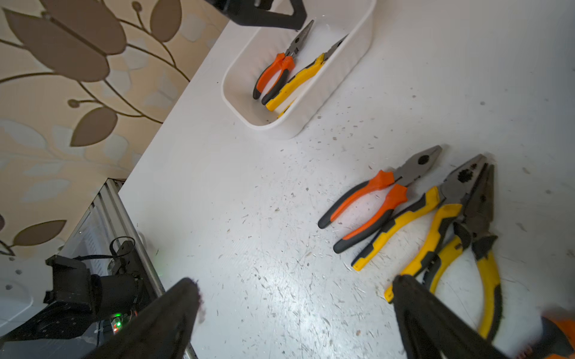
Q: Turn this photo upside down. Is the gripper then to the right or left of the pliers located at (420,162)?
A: right
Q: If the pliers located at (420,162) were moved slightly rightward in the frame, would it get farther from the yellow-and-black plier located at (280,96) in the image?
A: yes
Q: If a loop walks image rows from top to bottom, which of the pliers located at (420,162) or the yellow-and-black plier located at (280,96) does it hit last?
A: the pliers
